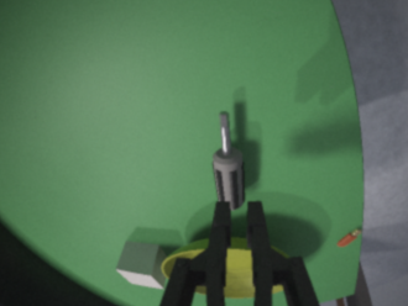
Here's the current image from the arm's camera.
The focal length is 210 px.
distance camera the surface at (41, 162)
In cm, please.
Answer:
23.6cm
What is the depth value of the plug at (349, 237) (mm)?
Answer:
226mm
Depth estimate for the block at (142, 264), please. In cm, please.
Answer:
27.2cm
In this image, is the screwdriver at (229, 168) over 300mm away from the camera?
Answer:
no
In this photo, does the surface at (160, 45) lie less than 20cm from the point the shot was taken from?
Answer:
yes
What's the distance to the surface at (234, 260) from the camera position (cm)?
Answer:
29.1cm
